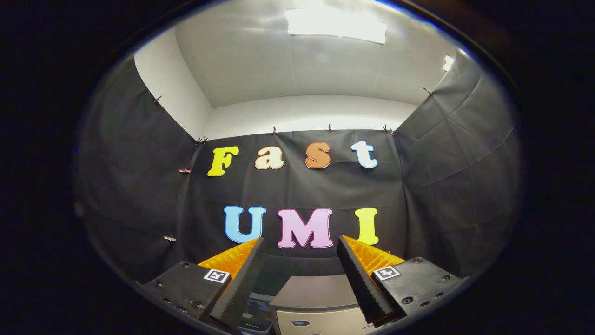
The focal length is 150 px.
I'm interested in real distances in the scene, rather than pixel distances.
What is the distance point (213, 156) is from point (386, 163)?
157.4 cm

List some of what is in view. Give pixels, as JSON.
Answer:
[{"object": "washing machine", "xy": [316, 293]}, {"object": "bright light panel", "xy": [335, 24]}]

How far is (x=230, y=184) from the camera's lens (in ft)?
3.68

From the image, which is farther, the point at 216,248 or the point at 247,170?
the point at 247,170

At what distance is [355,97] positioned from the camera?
2.28 m

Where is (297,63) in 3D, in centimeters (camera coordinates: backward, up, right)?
(-164.5, 181.2, -6.7)

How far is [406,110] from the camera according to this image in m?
2.13

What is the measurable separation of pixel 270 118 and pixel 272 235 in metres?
1.80

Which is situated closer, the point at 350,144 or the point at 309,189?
the point at 309,189

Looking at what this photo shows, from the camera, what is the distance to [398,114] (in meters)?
2.04

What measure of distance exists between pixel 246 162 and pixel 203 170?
45.0 centimetres

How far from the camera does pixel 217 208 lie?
1.01 metres

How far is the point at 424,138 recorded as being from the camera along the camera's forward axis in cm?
83.3

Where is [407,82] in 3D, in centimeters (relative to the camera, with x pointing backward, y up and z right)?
(-170.7, 185.1, 187.2)

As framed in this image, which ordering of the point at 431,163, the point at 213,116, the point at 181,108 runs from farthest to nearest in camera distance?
the point at 213,116, the point at 181,108, the point at 431,163

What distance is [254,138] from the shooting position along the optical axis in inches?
54.19

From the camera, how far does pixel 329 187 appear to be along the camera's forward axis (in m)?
1.07

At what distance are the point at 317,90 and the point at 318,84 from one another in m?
0.13
